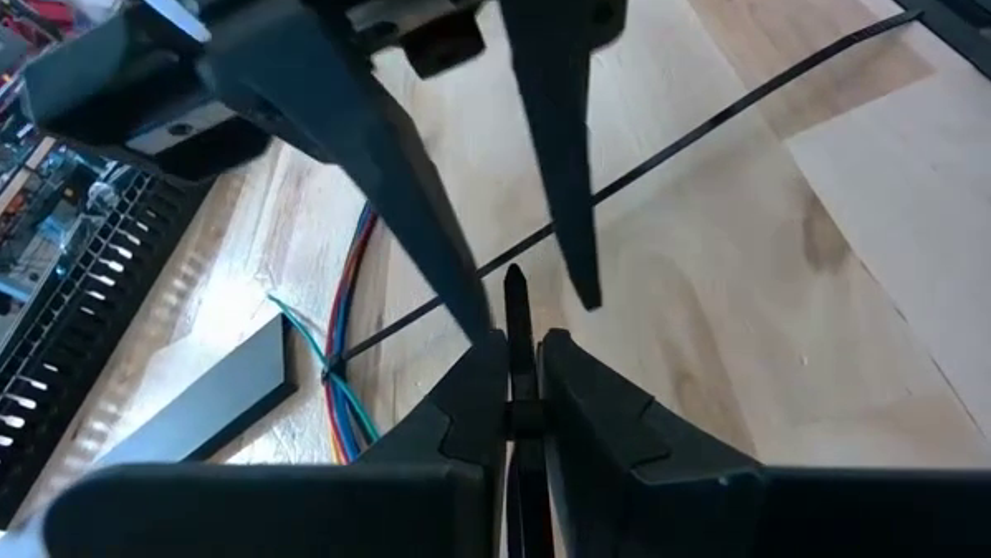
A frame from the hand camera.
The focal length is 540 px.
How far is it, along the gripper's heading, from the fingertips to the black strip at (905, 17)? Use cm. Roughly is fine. I'd say 11 cm.
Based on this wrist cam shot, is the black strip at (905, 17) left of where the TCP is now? No.
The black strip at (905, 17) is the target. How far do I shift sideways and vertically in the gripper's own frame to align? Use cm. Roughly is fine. Go 14 cm right and 7 cm up.
